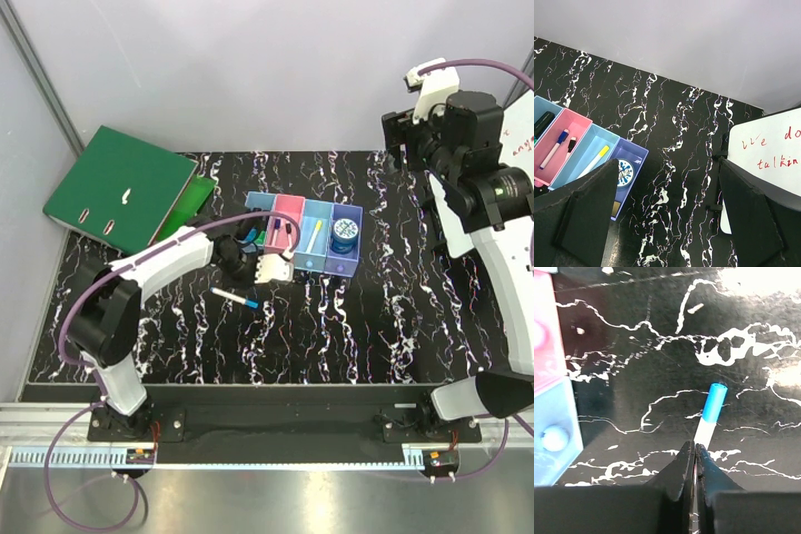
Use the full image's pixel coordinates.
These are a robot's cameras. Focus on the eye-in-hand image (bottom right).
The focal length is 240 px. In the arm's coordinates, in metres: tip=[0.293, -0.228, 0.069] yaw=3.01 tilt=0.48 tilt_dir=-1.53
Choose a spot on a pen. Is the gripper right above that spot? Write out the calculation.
Pen: pixel (709, 415)
Where the gripper would land: (702, 416)
Gap right in the image ≈ 0.006 m
Gap up in the image ≈ 0.002 m
Image right, in the arm's axes = (cos(yaw), sin(yaw)) = (cos(3.01), sin(3.01)) = (-0.991, 0.131)
Image up, in the arm's axes = (-sin(yaw), cos(yaw)) = (-0.131, -0.991)
Move = gap right * image right + gap up * image up = 0.006 * (-0.991, 0.131) + 0.002 * (-0.131, -0.991) = (-0.006, -0.001) m
Goal = tip + move = (0.293, -0.228) + (-0.006, -0.001) = (0.287, -0.229) m
Length of the move = sqrt((-0.006)^2 + (-0.001)^2) = 0.006 m
Lined up (within 0.02 m)? 0.006 < 0.02, so yes
